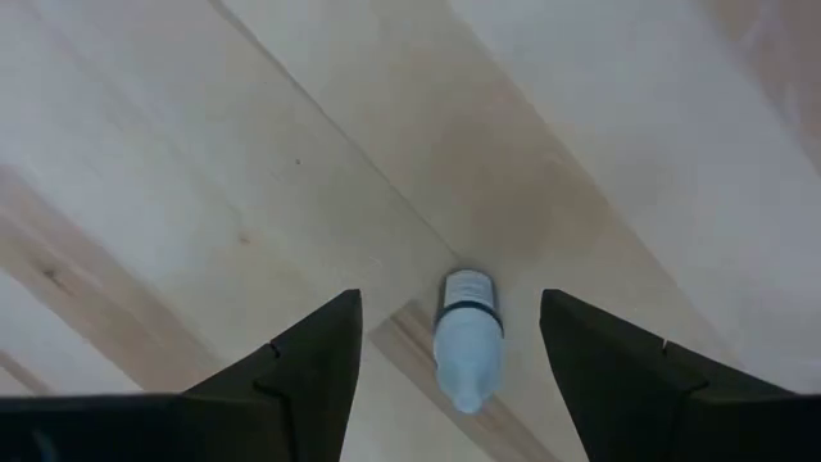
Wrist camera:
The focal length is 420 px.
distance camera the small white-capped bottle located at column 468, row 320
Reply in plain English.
The camera sees the small white-capped bottle located at column 468, row 320 at a depth of 10.8 cm.

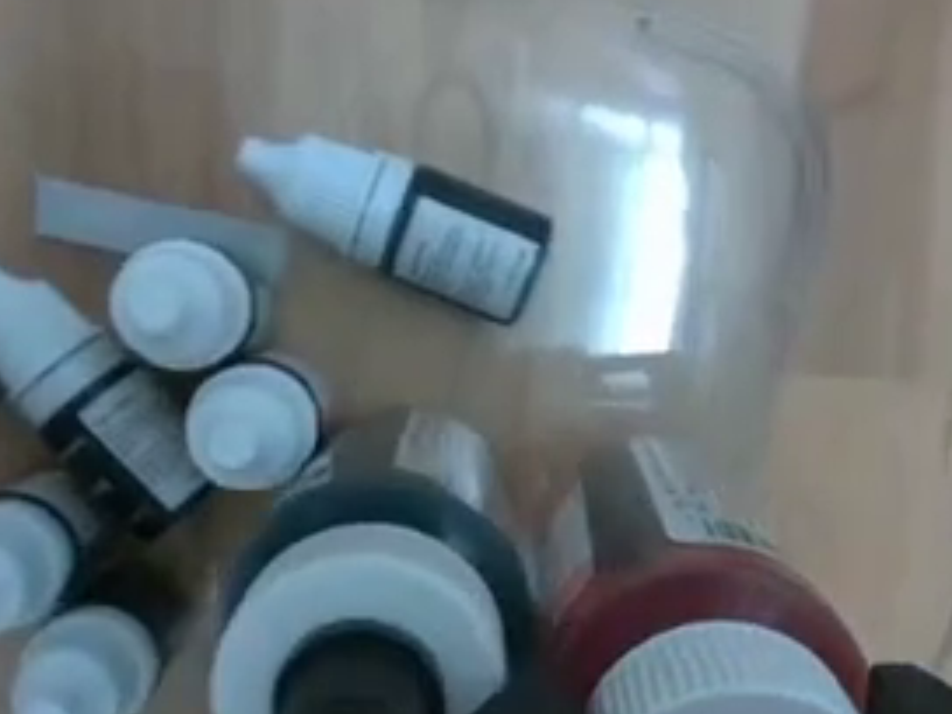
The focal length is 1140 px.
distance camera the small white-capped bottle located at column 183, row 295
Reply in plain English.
The camera sees the small white-capped bottle located at column 183, row 295 at a depth of 14.9 cm.

